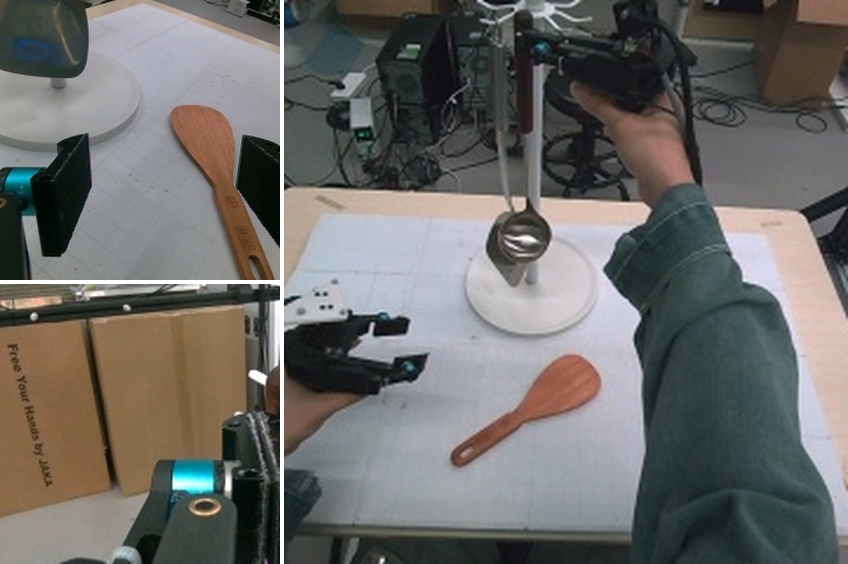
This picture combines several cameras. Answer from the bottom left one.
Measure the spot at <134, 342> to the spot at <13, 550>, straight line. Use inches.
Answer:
42.3 inches
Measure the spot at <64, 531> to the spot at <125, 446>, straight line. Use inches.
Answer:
19.4 inches
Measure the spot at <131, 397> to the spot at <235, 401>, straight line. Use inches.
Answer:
22.8 inches
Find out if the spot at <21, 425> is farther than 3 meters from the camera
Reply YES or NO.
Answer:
NO
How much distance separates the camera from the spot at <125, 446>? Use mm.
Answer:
2007 millimeters
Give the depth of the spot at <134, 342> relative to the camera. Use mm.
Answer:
1840 millimeters
